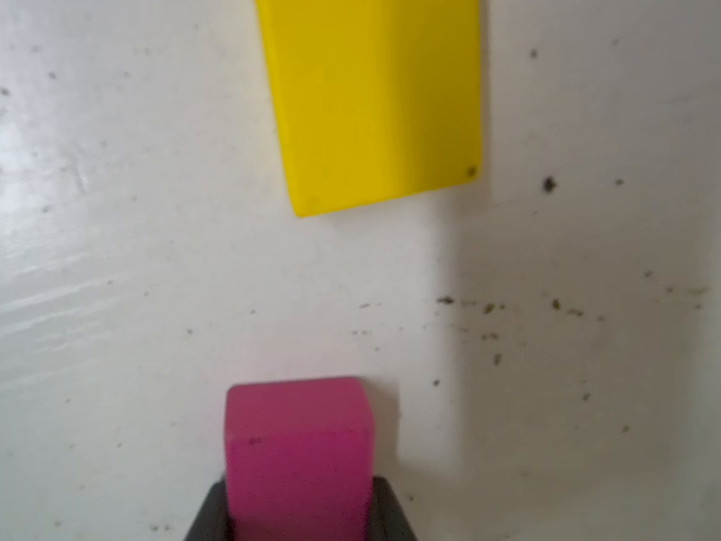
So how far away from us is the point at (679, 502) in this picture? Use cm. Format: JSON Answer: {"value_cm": 14.6}
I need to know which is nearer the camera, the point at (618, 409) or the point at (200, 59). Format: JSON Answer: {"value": "point at (200, 59)"}
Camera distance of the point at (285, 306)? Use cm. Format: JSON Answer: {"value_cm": 8.6}
